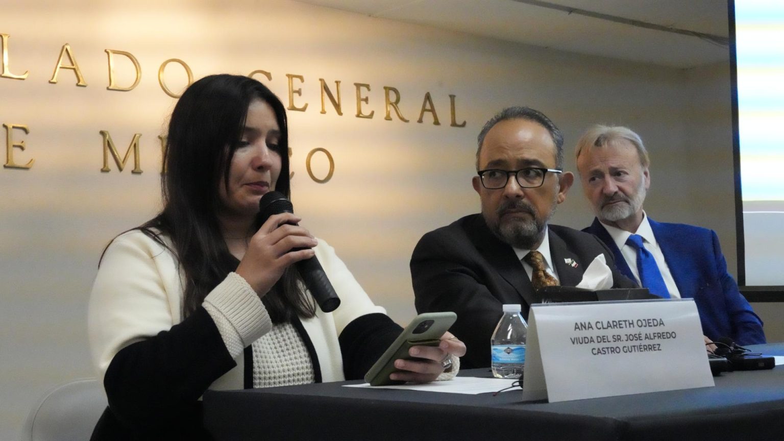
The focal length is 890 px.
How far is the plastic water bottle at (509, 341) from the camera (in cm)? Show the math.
Edges: (511, 304), (505, 378)
True size ≈ 13.4 cm
Size in pixels = √((511 − 505)² + (378 − 304)²) = 74 px
Depth = focal length × true size / size in pixels = 890 × 13.4 / 74 = 161.2 cm
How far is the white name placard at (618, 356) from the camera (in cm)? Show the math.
Edges: (525, 356), (706, 349)
True size ≈ 22.4 cm
Size in pixels = √((706 − 525)² + (356 − 349)²) = 181 px
Depth = focal length × true size / size in pixels = 890 × 22.4 / 181 = 110.1 cm
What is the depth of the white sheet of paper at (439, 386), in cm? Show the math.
Edges: (343, 385), (518, 385)
True size ≈ 27.1 cm
Size in pixels = 518 − 343 = 175 px
Depth = focal length × true size / size in pixels = 890 × 27.1 / 175 = 137.8 cm
